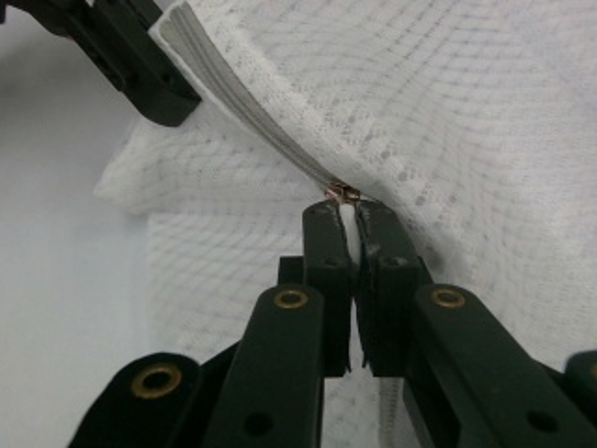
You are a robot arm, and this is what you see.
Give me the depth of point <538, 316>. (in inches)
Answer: The depth is 3.8 in.
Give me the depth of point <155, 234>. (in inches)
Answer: The depth is 6.5 in.
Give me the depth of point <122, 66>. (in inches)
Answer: The depth is 5.1 in.
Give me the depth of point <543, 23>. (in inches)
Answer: The depth is 5.5 in.
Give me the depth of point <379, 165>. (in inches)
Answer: The depth is 3.9 in.
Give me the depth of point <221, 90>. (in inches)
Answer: The depth is 4.0 in.
